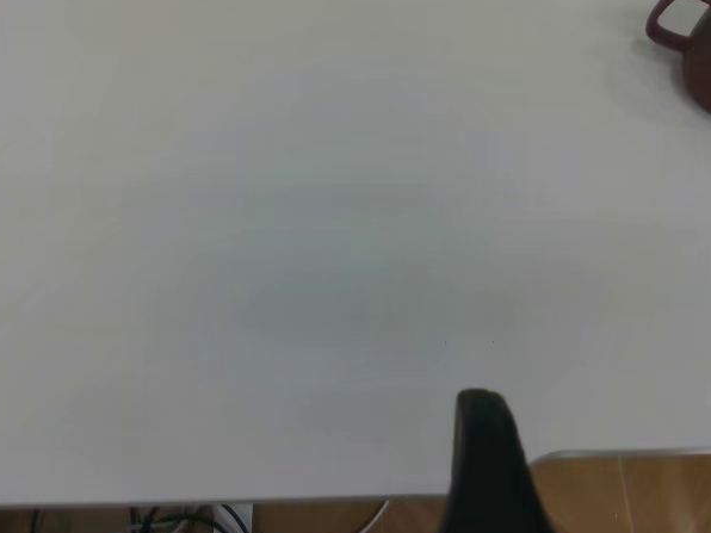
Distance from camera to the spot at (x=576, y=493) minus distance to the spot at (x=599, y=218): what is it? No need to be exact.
About 86 centimetres
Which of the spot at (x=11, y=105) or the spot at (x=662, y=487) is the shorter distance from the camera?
The spot at (x=11, y=105)
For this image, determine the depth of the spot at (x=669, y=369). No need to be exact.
About 49 centimetres
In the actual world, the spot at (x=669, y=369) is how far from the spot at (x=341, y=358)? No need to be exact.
About 22 centimetres
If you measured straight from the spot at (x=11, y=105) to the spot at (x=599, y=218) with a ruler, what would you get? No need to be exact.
About 46 centimetres
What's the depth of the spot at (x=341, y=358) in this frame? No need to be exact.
About 49 centimetres
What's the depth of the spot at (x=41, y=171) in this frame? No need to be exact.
About 55 centimetres
